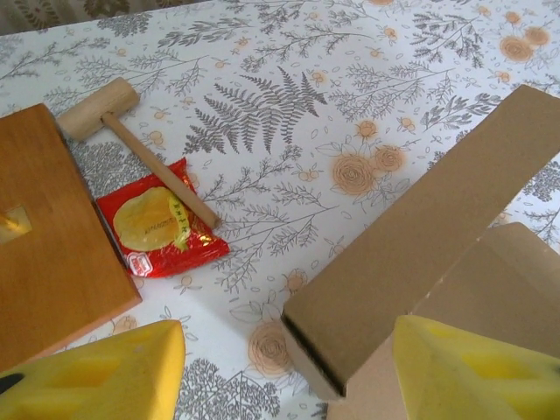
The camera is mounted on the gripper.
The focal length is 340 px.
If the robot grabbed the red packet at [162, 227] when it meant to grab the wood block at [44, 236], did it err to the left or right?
right
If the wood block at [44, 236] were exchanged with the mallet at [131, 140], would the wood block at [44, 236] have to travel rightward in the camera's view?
yes
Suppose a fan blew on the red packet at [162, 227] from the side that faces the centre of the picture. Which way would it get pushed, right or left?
left
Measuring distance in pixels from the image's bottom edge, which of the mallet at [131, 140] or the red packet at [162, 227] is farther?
the mallet
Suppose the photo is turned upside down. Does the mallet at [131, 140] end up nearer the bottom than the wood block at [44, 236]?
yes
